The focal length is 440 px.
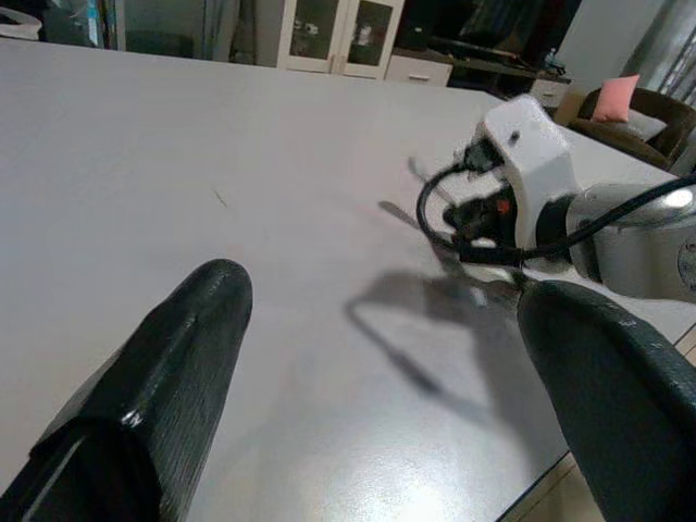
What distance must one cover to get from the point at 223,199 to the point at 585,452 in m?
0.297

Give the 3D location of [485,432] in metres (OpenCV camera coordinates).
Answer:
(0.063, 0.082, 0.211)

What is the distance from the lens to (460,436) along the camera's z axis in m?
0.205

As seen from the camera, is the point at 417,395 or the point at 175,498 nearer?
the point at 175,498

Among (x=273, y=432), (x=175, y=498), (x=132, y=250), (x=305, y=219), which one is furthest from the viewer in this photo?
(x=305, y=219)

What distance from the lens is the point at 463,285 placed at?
1.024 feet

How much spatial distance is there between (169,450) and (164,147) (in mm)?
369

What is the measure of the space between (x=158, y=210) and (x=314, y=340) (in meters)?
0.149

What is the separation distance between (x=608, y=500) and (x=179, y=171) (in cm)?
34.9

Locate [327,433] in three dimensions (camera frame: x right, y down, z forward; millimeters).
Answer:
(-11, 73, 188)

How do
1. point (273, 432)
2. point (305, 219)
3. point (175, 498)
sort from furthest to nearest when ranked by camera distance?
point (305, 219) > point (273, 432) > point (175, 498)

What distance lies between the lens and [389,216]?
0.372m

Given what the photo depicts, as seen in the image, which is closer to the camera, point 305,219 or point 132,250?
point 132,250

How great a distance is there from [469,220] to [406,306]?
0.085 metres

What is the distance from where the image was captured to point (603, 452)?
0.243 feet

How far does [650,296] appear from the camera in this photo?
0.233 metres

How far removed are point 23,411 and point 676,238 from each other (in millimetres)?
292

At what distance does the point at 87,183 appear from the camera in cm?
30.4

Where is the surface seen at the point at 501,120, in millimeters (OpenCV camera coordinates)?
(93, -88, 275)

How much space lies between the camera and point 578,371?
0.079m

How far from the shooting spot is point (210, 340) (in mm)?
75

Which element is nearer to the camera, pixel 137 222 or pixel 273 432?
pixel 273 432

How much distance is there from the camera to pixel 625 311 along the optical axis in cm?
7.8
